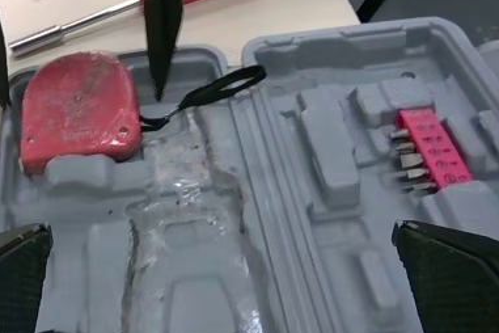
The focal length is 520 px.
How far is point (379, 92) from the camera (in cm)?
25.9
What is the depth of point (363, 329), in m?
0.189
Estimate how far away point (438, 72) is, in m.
0.270
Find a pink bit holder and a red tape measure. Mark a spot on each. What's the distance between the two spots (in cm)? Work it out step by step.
Pink bit holder: at (434, 148), depth ≈ 23.2 cm
Red tape measure: at (79, 114), depth ≈ 26.0 cm
Gap across the image ≈ 16.8 cm
Depth gap = 26.0 − 23.2 = 2.8 cm
Total distance = √(gap across the image² + depth gap²) = √(16.8² + 2.8²) = 17.0 cm
